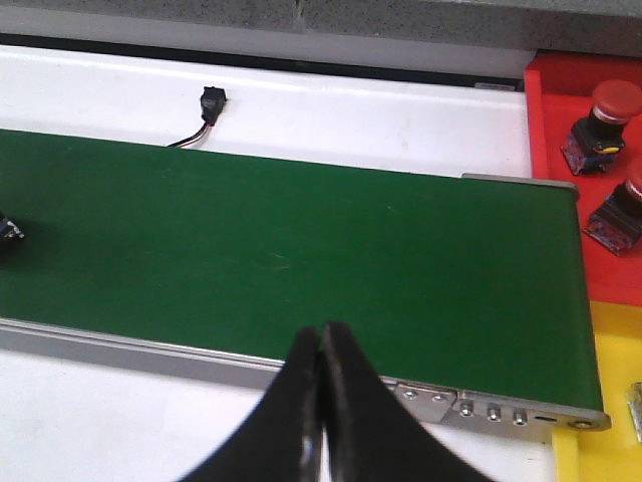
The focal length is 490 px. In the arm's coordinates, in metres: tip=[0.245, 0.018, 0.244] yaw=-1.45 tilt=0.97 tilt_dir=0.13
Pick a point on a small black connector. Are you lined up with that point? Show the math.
Small black connector: at (213, 99)
Where the gripper would land if lowered vertically: (339, 480)
Offset right in the image ≈ -0.110 m
Offset up in the image ≈ 0.338 m
Image right, in the arm's axes = (cos(yaw), sin(yaw)) = (cos(-1.45), sin(-1.45)) = (0.121, -0.993)
Image up, in the arm's axes = (-sin(yaw), cos(yaw)) = (0.993, 0.121)
Move = offset right * image right + offset up * image up = -0.110 * (0.121, -0.993) + 0.338 * (0.993, 0.121) = (0.322, 0.150) m
Target = tip + move = (0.245, 0.018) + (0.322, 0.150) = (0.567, 0.168) m
Distance to move = sqrt(0.322^2 + 0.150^2) = 0.355 m
Lined up (within 0.02 m)? 0.355 >= 0.02, so no
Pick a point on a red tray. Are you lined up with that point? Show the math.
Red tray: at (563, 80)
Where the gripper would land if lowered vertically: (339, 480)
Offset right in the image ≈ 0.219 m
Offset up in the image ≈ 0.336 m
Image right, in the arm's axes = (cos(yaw), sin(yaw)) = (cos(-1.45), sin(-1.45)) = (0.121, -0.993)
Image up, in the arm's axes = (-sin(yaw), cos(yaw)) = (0.993, 0.121)
Move = offset right * image right + offset up * image up = 0.219 * (0.121, -0.993) + 0.336 * (0.993, 0.121) = (0.360, -0.177) m
Target = tip + move = (0.245, 0.018) + (0.360, -0.177) = (0.605, -0.159) m
Distance to move = sqrt(0.360^2 + (-0.177)^2) = 0.401 m
Lined up (within 0.02 m)? 0.401 >= 0.02, so no
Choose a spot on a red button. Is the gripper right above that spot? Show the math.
Red button: at (616, 97)
Where the gripper would land if lowered vertically: (339, 480)
Offset right in the image ≈ 0.213 m
Offset up in the image ≈ 0.248 m
Image right, in the arm's axes = (cos(yaw), sin(yaw)) = (cos(-1.45), sin(-1.45)) = (0.121, -0.993)
Image up, in the arm's axes = (-sin(yaw), cos(yaw)) = (0.993, 0.121)
Move = offset right * image right + offset up * image up = 0.213 * (0.121, -0.993) + 0.248 * (0.993, 0.121) = (0.272, -0.182) m
Target = tip + move = (0.245, 0.018) + (0.272, -0.182) = (0.517, -0.164) m
Distance to move = sqrt(0.272^2 + (-0.182)^2) = 0.327 m
Lined up (within 0.02 m)? 0.327 >= 0.02, so no
